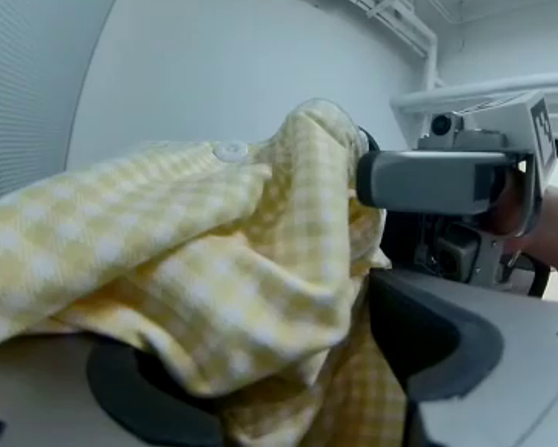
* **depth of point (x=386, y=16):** 1.51 m
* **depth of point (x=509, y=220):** 0.11 m
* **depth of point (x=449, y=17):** 1.48 m
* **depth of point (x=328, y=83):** 1.84 m
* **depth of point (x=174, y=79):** 1.35 m
